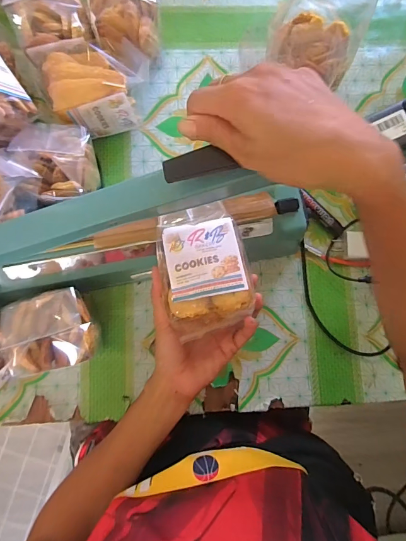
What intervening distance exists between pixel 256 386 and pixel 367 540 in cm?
20.7

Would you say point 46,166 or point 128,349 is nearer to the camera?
point 46,166

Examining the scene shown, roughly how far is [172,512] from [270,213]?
29.8 centimetres

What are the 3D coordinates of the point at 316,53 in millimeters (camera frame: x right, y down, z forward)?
(136, -261, 429)

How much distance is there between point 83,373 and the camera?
44.5 centimetres

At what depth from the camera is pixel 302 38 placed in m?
0.428

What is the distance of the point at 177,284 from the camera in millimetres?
334

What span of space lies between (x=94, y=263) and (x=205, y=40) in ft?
1.147

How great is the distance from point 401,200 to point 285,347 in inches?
11.11

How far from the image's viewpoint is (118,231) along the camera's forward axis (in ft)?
1.325

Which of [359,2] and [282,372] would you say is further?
[359,2]

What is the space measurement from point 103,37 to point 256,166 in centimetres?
33.6

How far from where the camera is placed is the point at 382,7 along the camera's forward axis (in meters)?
0.528

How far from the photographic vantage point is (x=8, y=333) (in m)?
0.372

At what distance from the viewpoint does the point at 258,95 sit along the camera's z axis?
0.691 ft

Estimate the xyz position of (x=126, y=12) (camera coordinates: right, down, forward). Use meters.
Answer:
(-0.090, -0.303, 0.418)

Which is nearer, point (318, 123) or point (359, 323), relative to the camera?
point (318, 123)

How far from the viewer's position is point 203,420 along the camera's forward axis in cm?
46.2

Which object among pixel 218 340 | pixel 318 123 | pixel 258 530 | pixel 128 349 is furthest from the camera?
pixel 128 349

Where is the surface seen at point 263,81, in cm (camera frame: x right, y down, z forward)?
(3.6, -11.3, 21.3)

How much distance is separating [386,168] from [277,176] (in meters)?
0.061

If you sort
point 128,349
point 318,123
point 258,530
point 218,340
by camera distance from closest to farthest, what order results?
point 318,123, point 258,530, point 218,340, point 128,349

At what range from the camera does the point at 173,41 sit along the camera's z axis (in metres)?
0.501
